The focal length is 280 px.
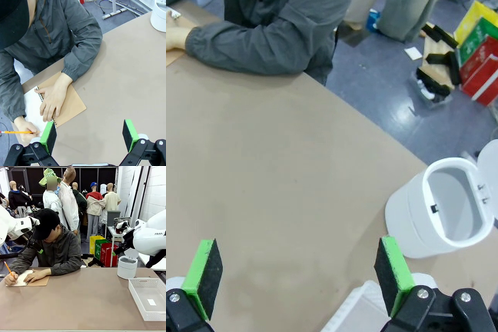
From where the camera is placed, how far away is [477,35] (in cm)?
185.8

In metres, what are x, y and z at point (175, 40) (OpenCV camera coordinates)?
(-0.333, -0.277, 0.496)

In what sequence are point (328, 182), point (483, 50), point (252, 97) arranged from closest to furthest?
1. point (328, 182)
2. point (252, 97)
3. point (483, 50)

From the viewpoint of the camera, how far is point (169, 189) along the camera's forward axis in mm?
417

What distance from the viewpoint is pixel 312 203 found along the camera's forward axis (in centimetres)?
46.6

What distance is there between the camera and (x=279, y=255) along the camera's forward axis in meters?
0.420

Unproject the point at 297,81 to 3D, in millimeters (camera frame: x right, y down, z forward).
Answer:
(-71, -178, 562)

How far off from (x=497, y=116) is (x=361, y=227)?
79.44 inches

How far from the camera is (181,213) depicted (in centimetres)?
40.6

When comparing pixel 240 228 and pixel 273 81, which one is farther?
pixel 273 81

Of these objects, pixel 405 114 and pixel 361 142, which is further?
pixel 405 114

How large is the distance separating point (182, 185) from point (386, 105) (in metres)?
1.518

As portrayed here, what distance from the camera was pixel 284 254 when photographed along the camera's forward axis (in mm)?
423

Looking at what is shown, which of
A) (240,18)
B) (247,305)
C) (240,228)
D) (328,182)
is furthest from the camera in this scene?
(240,18)

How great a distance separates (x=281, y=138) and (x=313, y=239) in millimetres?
189

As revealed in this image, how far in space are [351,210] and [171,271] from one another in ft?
1.044

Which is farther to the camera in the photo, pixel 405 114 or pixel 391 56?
pixel 391 56

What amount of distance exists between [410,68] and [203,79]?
1758 mm

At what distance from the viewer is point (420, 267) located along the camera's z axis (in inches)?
18.08

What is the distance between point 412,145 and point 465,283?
4.185ft

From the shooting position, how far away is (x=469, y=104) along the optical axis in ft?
6.461

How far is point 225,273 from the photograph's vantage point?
389 mm

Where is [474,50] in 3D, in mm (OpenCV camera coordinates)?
(1119, -874, 1836)
